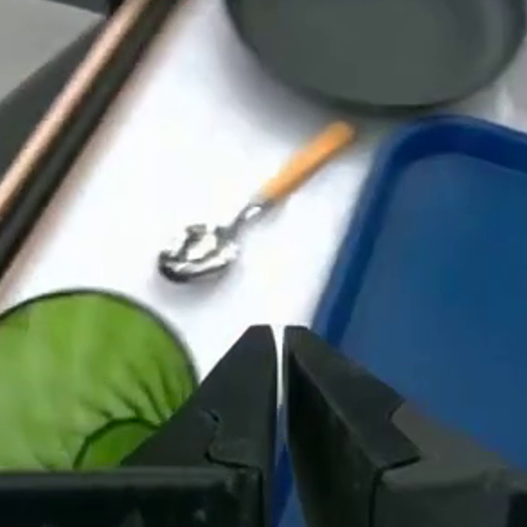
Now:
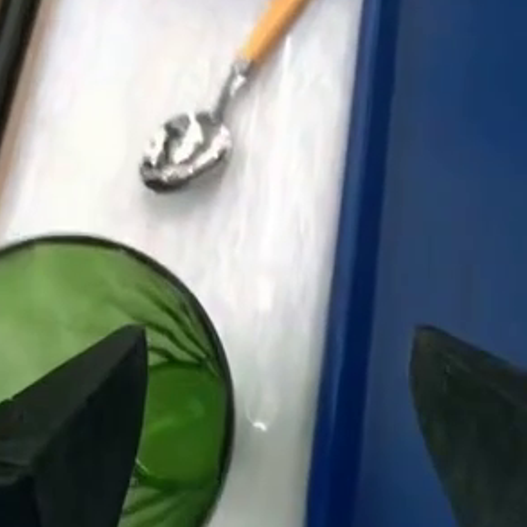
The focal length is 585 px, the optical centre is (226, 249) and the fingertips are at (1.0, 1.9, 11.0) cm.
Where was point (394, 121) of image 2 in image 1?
[369, 274]
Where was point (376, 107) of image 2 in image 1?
[357, 259]
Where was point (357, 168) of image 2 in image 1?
[332, 298]
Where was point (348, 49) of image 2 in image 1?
[346, 210]
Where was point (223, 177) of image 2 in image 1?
[223, 281]
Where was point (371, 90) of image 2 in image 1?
[357, 244]
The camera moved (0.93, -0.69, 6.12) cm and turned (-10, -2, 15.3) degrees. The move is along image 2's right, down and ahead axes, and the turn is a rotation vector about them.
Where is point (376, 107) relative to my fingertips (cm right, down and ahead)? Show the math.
In image 1: (357, 259)
Lens distortion: small, but the parallax is too slight for a reliable depth
Depth by eye ~ 29.3 cm
Right of the camera = (x - centre x) * depth / focal length = (376 - 226) * 29.3 / 585 = 7.5 cm
Down from the camera = (y - centre y) * depth / focal length = (107 - 249) * 29.3 / 585 = -7.1 cm
Offset = (right, down, depth) - fingertips = (7.5, -7.1, 29.3) - (1.0, 1.9, 11.0) = (6.5, -9.0, 18.3) cm
Between the fingers? no
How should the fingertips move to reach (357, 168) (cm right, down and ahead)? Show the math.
In image 1: (332, 298)
Lens distortion: small
Without the rotation = (332, 298) rotated by (10, 2, -15.3) degrees = (349, 164)
Disparity in x = 349 - 357 = -8 px, too small to triangulate
Depth by eye ~ 28.3 cm
Right of the camera = (x - centre x) * depth / focal length = (357 - 226) * 28.3 / 585 = 6.3 cm
Down from the camera = (y - centre y) * depth / focal length = (168 - 249) * 28.3 / 585 = -3.9 cm
Offset = (right, down, depth) - fingertips = (6.3, -3.9, 28.3) - (1.0, 1.9, 11.0) = (5.3, -5.8, 17.3) cm
Between the fingers? no
